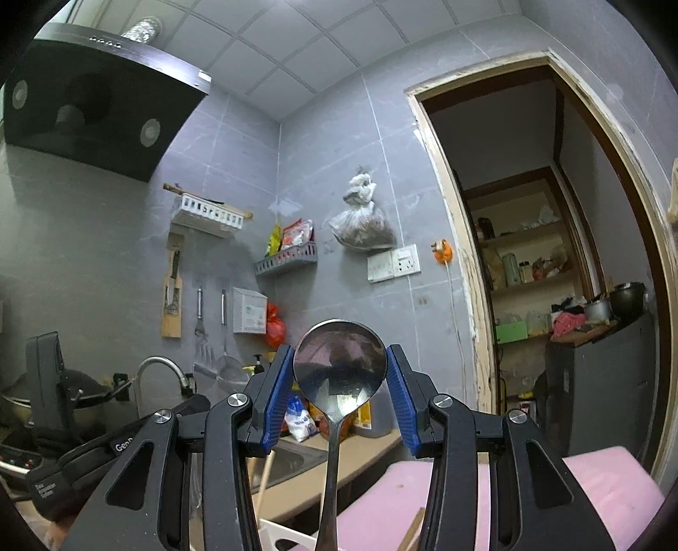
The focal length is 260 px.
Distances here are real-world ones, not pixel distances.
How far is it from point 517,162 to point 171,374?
8.004 feet

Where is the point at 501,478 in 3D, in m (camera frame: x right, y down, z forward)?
(0.046, 0.055, 0.046)

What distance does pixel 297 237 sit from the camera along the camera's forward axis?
934mm

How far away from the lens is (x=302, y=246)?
90.7 centimetres

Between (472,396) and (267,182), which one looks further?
(267,182)

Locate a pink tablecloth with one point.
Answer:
[593, 486]

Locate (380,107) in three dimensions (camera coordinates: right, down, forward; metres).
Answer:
(0.187, -0.746, 0.912)

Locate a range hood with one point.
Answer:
[93,109]

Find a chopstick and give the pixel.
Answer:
[263,479]

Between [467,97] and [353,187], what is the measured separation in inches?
27.35

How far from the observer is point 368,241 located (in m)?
0.78

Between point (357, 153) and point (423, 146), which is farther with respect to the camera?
point (357, 153)

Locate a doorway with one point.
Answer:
(550, 297)

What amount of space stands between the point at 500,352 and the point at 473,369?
1310 millimetres

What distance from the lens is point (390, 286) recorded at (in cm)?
78.1

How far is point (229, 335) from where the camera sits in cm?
86.2

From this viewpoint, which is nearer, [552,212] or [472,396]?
[472,396]

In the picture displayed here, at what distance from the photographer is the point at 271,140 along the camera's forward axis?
126.0 cm

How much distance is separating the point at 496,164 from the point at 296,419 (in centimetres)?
212.2

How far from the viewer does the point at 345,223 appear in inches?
31.50

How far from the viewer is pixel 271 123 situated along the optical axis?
4.225ft

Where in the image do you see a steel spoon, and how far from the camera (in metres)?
(339, 373), 0.108 metres
